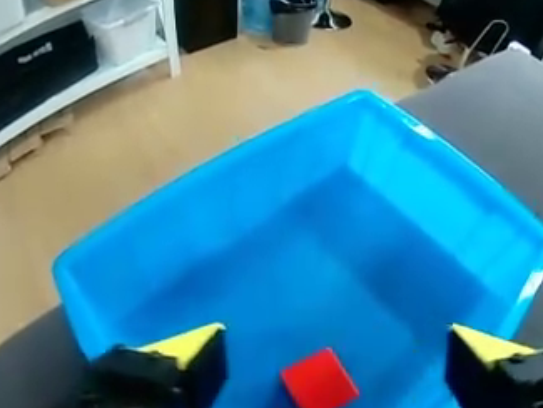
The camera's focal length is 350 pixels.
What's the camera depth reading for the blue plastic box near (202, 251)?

Approx. 0.213 meters

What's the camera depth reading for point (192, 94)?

Approx. 1.489 meters

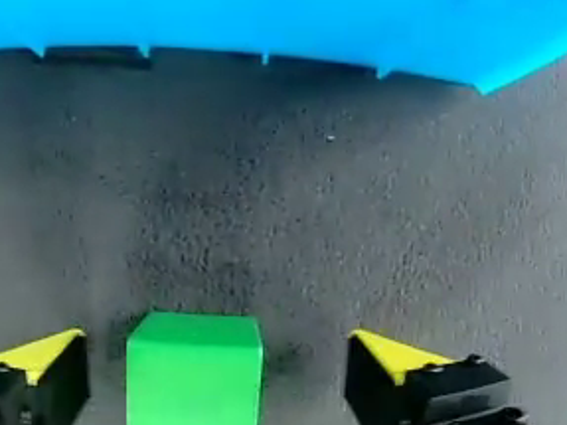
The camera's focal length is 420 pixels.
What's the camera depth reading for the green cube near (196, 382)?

Approx. 0.084 meters

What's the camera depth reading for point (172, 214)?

Approx. 0.113 meters

